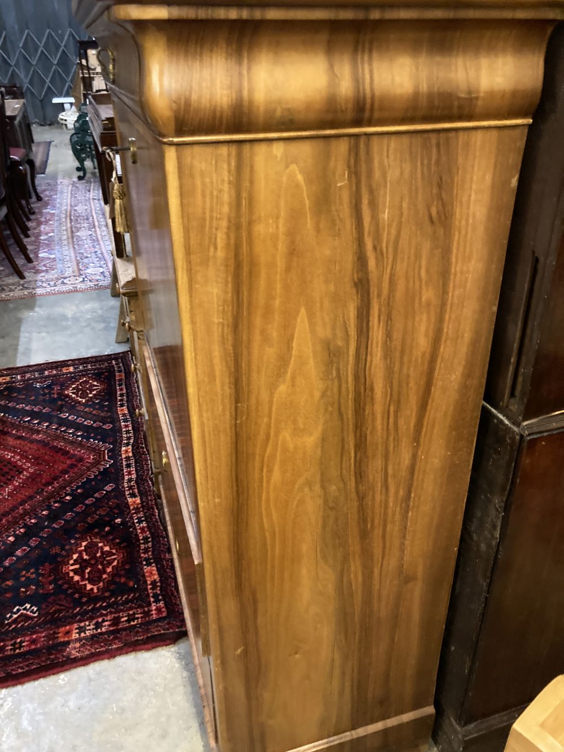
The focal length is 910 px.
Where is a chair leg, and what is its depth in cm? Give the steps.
Location: (18, 238)
Opposite edges: (6, 214), (30, 263)
Span in pixels = √((30 − 6)² + (263 − 214)²) = 55 px
True span ≈ 27.7 cm
Distance = focal length × true span / span in pixels = 910 × 27.7 / 55 = 458.3 cm
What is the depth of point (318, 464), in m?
1.547
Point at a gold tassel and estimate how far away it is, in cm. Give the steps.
Location: (119, 207)
Opposite edges: (116, 178), (122, 232)
Span in pixels = √((122 − 116)² + (232 − 178)²) = 54 px
True span ≈ 13.2 cm
Distance = focal length × true span / span in pixels = 910 × 13.2 / 54 = 222.4 cm
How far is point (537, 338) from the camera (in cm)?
148.9
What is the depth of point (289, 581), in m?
1.625
